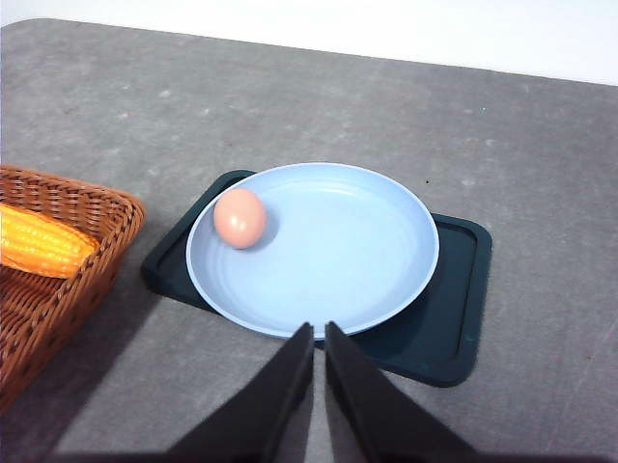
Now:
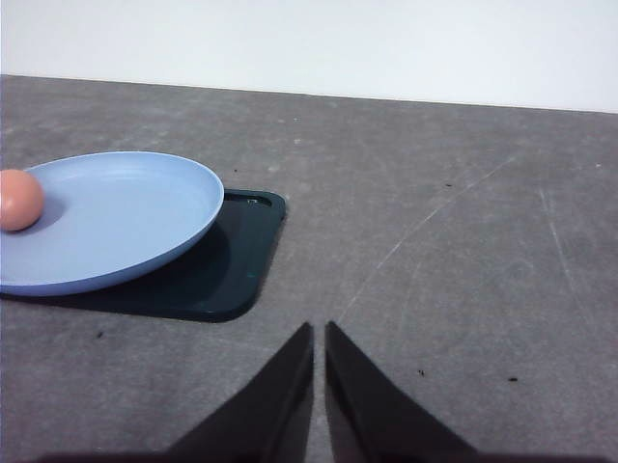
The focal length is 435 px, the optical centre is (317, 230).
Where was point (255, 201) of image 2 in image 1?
[456, 231]
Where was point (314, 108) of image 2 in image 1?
[503, 92]
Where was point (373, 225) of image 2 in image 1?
[592, 278]
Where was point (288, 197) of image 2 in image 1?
[489, 226]
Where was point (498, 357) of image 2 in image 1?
out of view
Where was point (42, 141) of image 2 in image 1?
[237, 127]
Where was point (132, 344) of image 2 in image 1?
hidden
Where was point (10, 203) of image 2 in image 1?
[242, 226]
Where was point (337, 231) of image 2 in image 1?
[551, 283]
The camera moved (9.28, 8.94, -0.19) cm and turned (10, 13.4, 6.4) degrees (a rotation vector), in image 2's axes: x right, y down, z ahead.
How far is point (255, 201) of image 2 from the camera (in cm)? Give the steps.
In image 1: (456, 231)
Lens distortion: small
Without the rotation = (456, 231) rotated by (-10, -13.4, -6.4) degrees = (354, 297)
Disparity in x = 354 - 255 = 99 px
Pixels from centre = 354 - 317 = 37 px
Depth = (focal length * move right - pixels from centre * move ahead) / disparity = (435 * 9.28 - 37 * (-0.19)) / 99 = (4036.8 - (-7.03)) / 99 = 4043.83 / 99 = 40.8 cm
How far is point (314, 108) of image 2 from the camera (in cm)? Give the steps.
In image 1: (503, 92)
Lens distortion: small
Without the rotation = (503, 92) rotated by (-10, -13.4, -6.4) degrees = (376, 166)
Disparity in x = 376 - 314 = 62 px
Pixels from centre = 376 - 317 = 59 px
Depth = (focal length * move right - pixels from centre * move ahead) / disparity = (435 * 9.28 - 59 * (-0.19)) / 62 = (4036.8 - (-11.21)) / 62 = 4048.01 / 62 = 65.3 cm
